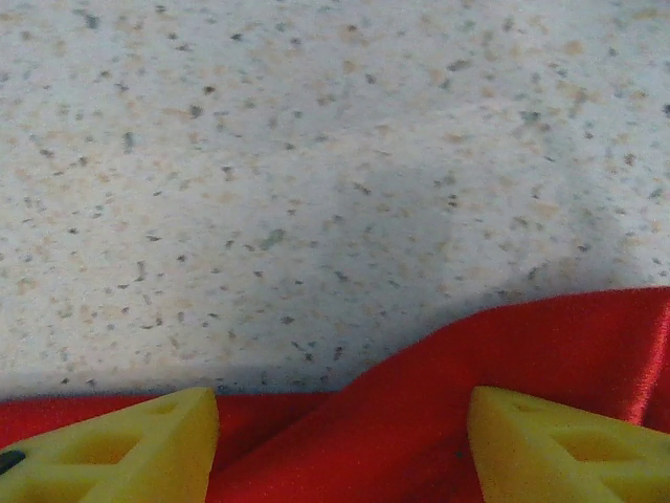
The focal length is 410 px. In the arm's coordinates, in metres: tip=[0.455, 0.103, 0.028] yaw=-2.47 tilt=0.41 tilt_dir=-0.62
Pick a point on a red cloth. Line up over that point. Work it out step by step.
Red cloth: at (384, 439)
Spot straight below the gripper: (344, 400)
Gap right in the image ≈ 0.010 m
Gap up in the image ≈ -0.009 m
Image right, in the arm's axes = (cos(yaw), sin(yaw)) = (cos(-2.47), sin(-2.47)) = (-0.783, -0.622)
Image up, in the arm's axes = (-sin(yaw), cos(yaw)) = (0.622, -0.783)
Move = gap right × image right + gap up × image up = 0.010 × (-0.783, -0.622) + (-0.009) × (0.622, -0.783) = (-0.013, 0.001) m
New position = tip + move = (0.455, 0.103) + (-0.013, 0.001) = (0.442, 0.104) m
Distance to move = √((-0.013)² + 0.001²) = 0.013 m
Lined up to begin with (within 0.02 m)? 0.013 < 0.02, so yes
